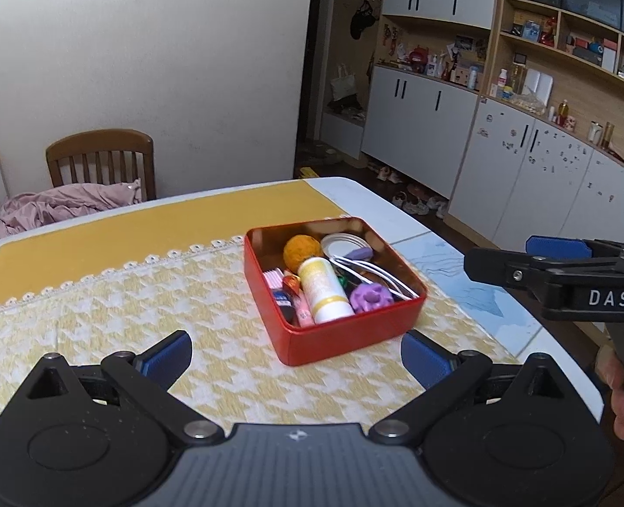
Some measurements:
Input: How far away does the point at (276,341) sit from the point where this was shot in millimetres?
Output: About 345 millimetres from the camera.
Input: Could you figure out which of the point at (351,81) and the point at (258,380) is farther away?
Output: The point at (351,81) lies farther out.
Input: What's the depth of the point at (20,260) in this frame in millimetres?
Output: Roughly 391 millimetres from the viewpoint.
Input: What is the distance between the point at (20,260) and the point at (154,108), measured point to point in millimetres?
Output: Straight line: 858 millimetres.
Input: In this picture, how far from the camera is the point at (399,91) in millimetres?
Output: Somewhere near 2257 millimetres.
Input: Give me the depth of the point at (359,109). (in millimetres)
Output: About 2928 millimetres.
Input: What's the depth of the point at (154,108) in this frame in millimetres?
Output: The point at (154,108) sits about 1033 millimetres away.
